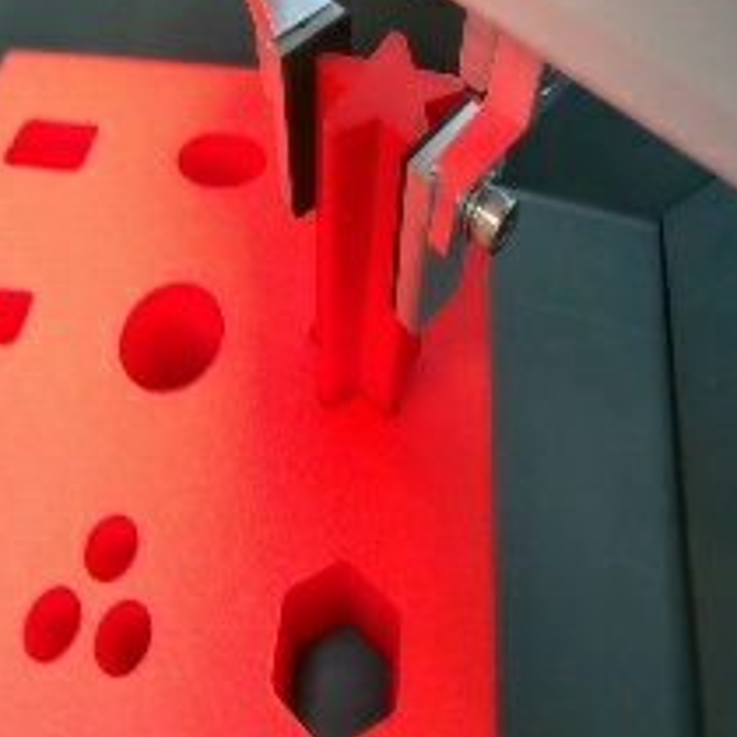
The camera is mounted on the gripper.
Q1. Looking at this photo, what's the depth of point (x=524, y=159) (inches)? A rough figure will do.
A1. approximately 11 in

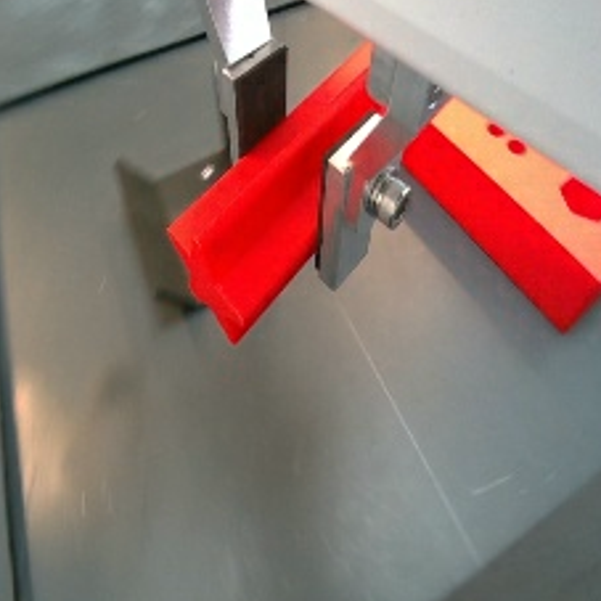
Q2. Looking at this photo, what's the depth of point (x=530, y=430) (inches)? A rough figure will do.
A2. approximately 11 in

